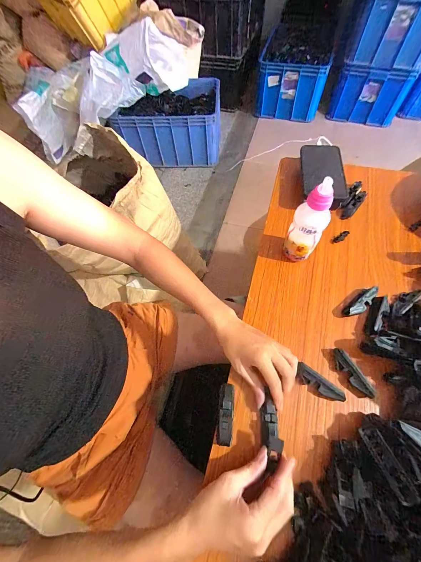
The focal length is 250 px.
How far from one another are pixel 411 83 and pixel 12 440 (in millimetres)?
2370

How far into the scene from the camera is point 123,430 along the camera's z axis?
0.450 m

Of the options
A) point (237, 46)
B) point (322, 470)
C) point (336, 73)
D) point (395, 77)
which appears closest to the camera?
point (322, 470)

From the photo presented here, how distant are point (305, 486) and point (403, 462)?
11.4cm

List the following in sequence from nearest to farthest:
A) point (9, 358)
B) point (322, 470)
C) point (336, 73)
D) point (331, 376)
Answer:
point (322, 470) → point (331, 376) → point (9, 358) → point (336, 73)

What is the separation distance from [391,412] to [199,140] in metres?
1.601

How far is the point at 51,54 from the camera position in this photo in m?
1.769

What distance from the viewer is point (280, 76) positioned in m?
1.599

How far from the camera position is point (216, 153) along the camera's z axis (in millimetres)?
1616

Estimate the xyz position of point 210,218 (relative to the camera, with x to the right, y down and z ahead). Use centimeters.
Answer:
(-0.1, -36.1, 141.9)

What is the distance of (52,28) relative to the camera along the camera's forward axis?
1.695 m

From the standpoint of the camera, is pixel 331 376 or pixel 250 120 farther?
pixel 250 120

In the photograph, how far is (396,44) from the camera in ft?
4.328

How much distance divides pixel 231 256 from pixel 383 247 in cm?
83.1

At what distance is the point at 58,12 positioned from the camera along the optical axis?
151.0 cm

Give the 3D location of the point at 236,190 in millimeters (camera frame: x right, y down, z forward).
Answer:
(163, -568, 1539)

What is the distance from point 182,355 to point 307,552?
38.6 centimetres

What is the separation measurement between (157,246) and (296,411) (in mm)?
312

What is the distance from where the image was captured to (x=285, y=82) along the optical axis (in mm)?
1631

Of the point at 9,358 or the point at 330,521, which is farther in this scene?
the point at 9,358

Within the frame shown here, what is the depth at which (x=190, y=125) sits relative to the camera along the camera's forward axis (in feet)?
4.671

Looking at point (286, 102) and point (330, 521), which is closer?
point (330, 521)

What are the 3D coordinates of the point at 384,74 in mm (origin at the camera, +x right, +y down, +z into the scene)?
(1053, -1247, 1483)
